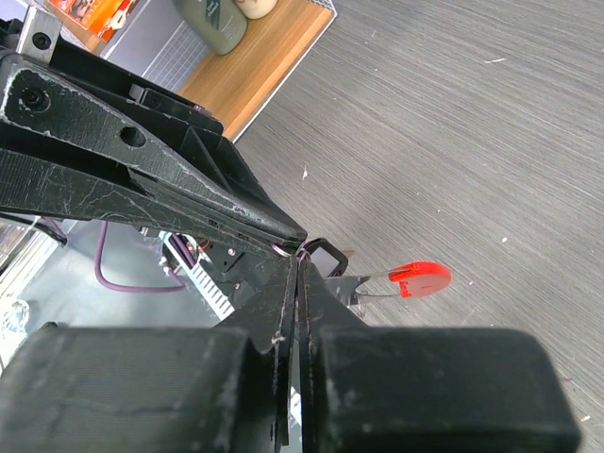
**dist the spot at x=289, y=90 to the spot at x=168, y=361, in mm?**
620 mm.

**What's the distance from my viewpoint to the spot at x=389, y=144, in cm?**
50.7 cm.

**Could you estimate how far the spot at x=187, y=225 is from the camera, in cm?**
15.7 cm.

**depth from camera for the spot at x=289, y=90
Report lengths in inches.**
23.9 in.

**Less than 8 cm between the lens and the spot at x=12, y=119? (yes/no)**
No.

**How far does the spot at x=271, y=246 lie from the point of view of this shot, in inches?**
6.4 in.

